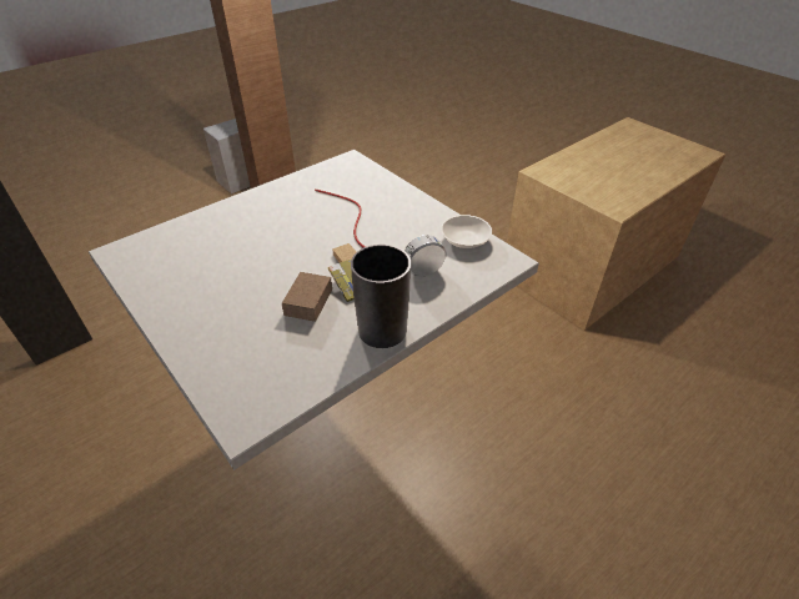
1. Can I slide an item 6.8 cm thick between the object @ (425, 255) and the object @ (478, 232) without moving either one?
No.
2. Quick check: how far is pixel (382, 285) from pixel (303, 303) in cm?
21.1
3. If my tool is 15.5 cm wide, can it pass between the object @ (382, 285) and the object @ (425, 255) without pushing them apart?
No.
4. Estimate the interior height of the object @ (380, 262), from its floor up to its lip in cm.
15.4
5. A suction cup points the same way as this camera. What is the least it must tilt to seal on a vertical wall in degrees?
43
